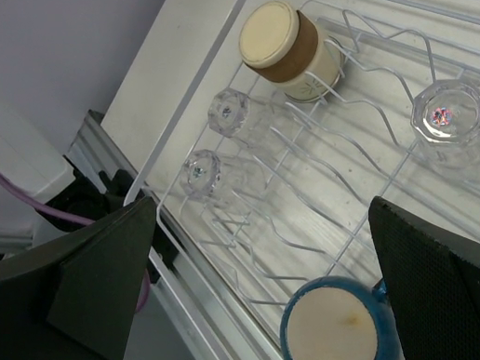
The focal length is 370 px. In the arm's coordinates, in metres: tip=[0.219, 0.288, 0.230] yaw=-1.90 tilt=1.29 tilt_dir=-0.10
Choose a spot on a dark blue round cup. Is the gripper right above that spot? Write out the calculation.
Dark blue round cup: pixel (384, 340)
Spot straight below the gripper: (414, 239)
Gap right in the image ≈ -0.004 m
Gap up in the image ≈ -0.069 m
Image right, in the arm's axes = (cos(yaw), sin(yaw)) = (cos(-1.90), sin(-1.90)) = (-0.323, -0.946)
Image up, in the arm's axes = (-sin(yaw), cos(yaw)) = (0.946, -0.323)
Move = gap right * image right + gap up * image up = -0.004 * (-0.323, -0.946) + (-0.069) * (0.946, -0.323) = (-0.064, 0.026) m
Goal = tip + move = (0.219, 0.288) + (-0.064, 0.026) = (0.155, 0.314) m
Length of the move = sqrt((-0.064)^2 + 0.026^2) = 0.069 m
Lined up (within 0.02 m)? 0.069 >= 0.02, so no
